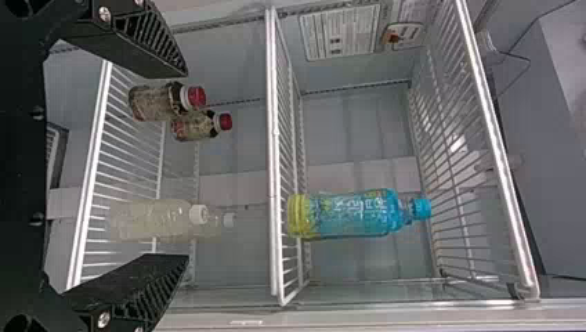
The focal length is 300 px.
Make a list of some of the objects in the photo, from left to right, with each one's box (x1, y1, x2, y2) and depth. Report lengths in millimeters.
clear plastic bottle: [109, 199, 223, 241]; 465 mm
brown bottle red cap: [188, 86, 207, 109]; 533 mm
brown bottle red cap: [220, 113, 232, 130]; 664 mm
white wire divider: [265, 8, 311, 306]; 455 mm
blue plastic bottle: [287, 188, 431, 239]; 419 mm

